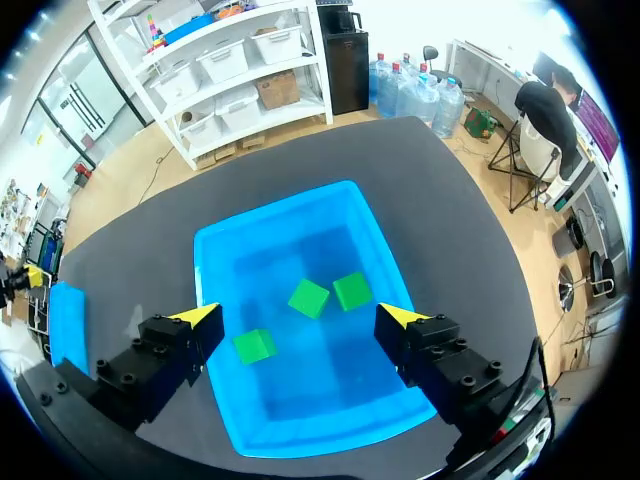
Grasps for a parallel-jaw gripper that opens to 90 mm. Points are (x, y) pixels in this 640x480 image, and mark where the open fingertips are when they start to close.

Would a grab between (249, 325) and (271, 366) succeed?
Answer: Yes

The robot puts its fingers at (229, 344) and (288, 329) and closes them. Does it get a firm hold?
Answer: No

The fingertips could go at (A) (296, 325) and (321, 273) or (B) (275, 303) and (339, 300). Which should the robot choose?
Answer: A

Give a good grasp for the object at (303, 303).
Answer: [[291, 289], [334, 313]]

